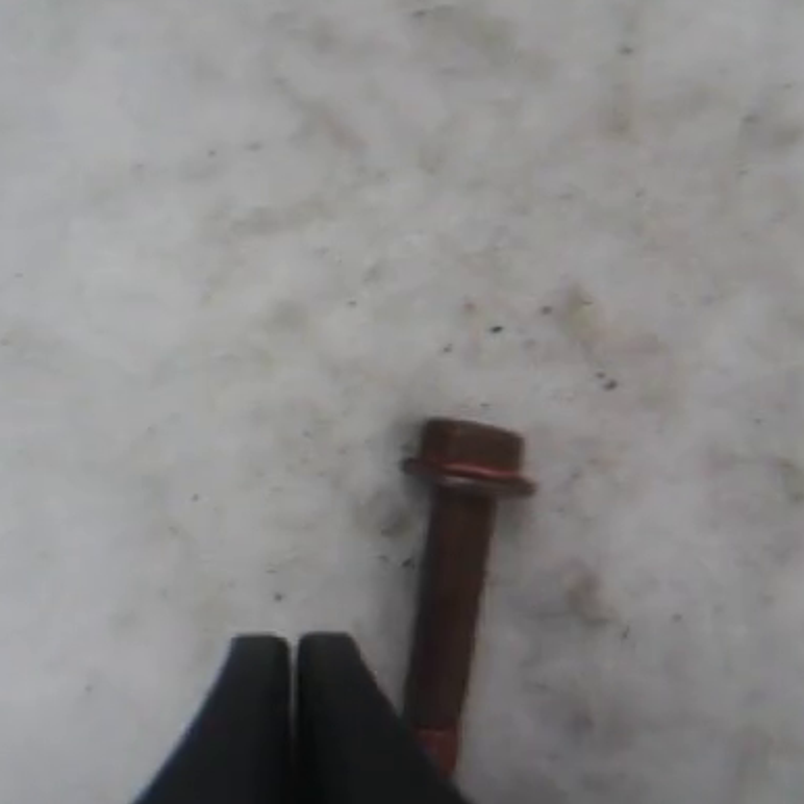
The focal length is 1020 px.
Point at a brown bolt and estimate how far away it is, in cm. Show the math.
Location: (467, 461)
Opposite edges: (404, 703), (482, 426)
Apparent size = √((482 - 404)² + (703 - 426)²) = 288 px
Physical size ≈ 4.5 cm
Depth = focal length · physical size / apparent size = 1020 · 4.5 / 288 = 15.9 cm
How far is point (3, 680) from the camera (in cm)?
16.0
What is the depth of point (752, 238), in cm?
16.5
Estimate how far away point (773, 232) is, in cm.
16.5
